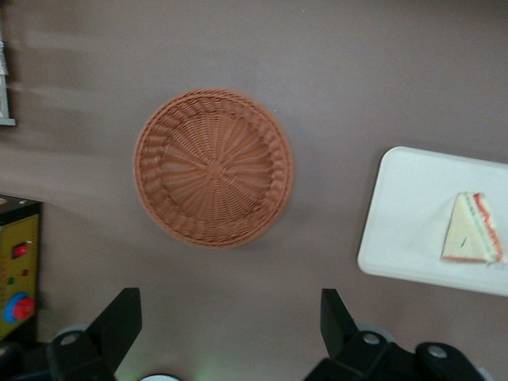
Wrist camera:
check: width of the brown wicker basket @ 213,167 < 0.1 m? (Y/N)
N
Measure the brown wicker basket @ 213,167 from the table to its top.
0.061 m
